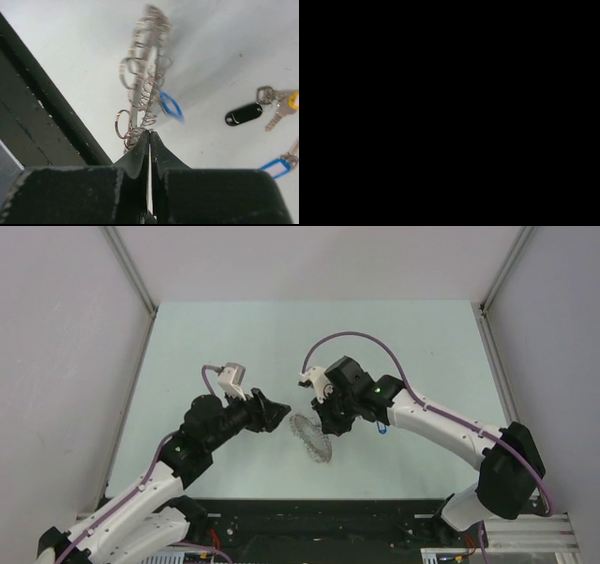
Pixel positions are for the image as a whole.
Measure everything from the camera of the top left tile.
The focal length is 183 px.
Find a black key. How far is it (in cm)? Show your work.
Location: (243, 114)
Edges: (225, 120), (261, 107)
Size in the image = √((261 - 225)² + (120 - 107)²) = 38 px
Physical size ≈ 4.9 cm
Depth = focal length · physical size / size in the image = 183 · 4.9 / 38 = 23.6 cm
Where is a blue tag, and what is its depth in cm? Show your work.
Location: (170, 105)
Edges: (159, 95), (184, 119)
Size in the image = √((184 - 159)² + (119 - 95)²) = 35 px
Physical size ≈ 5.0 cm
Depth = focal length · physical size / size in the image = 183 · 5.0 / 35 = 26.1 cm
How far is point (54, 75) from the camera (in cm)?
28.5
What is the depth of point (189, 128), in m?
0.27
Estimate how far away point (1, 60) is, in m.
0.29
